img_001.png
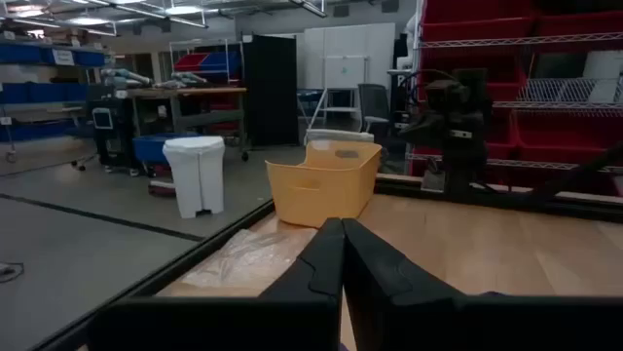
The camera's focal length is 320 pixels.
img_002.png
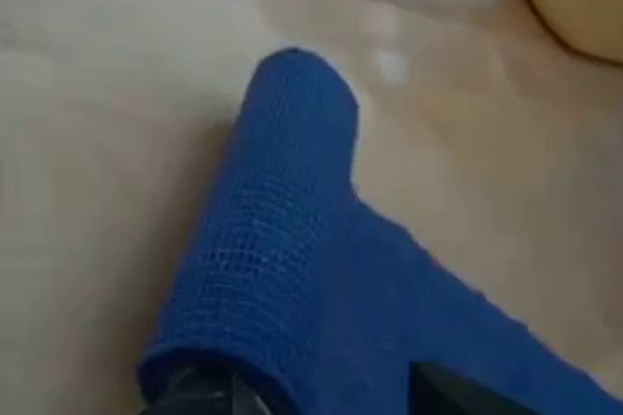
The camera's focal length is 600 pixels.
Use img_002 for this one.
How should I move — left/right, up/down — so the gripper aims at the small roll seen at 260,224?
In the plane at right angles to the fingers, the tool must move to align with the small roll seen at 260,224 by 0.4 inches left and 0.9 inches up.

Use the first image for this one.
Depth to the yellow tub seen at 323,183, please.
In camera coordinates, the yellow tub seen at 323,183 has a depth of 21.2 inches.

